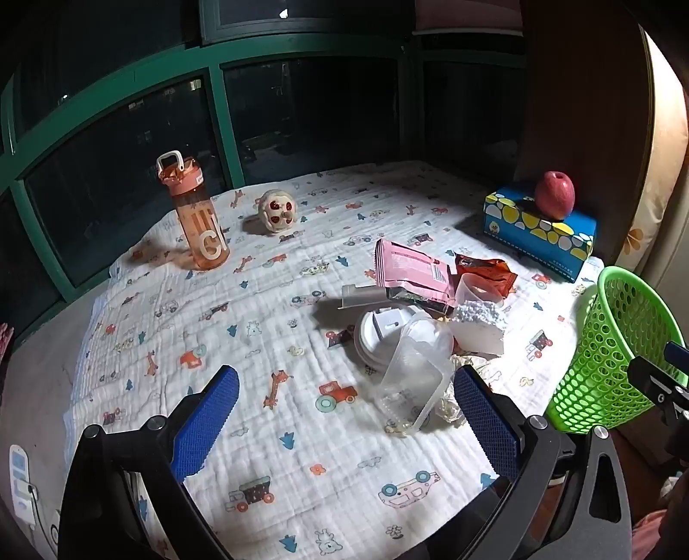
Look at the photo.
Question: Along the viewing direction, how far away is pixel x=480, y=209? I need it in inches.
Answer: 22.1 in

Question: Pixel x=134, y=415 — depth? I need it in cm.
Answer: 24.5 cm

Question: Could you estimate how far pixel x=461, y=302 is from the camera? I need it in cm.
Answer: 30.0 cm

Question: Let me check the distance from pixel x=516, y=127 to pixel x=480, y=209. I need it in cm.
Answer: 28.6 cm

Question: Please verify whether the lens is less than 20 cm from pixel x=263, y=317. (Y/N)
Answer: N

